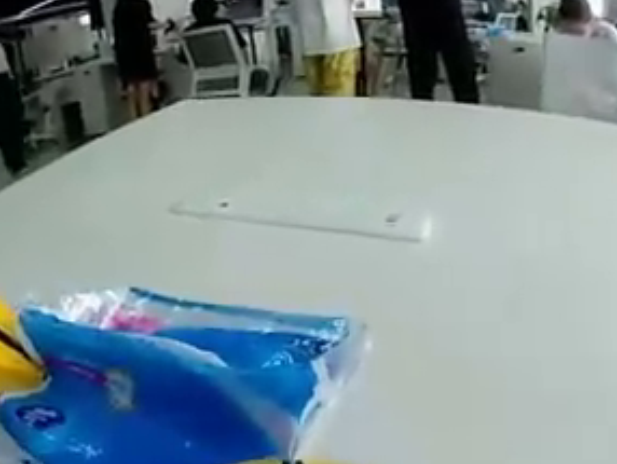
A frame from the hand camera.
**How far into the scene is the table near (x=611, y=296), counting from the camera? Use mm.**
326

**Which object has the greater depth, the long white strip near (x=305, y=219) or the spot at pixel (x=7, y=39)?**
spot at pixel (x=7, y=39)

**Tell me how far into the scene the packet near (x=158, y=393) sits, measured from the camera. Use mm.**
152

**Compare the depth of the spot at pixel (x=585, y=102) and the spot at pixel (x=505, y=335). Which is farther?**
spot at pixel (x=585, y=102)

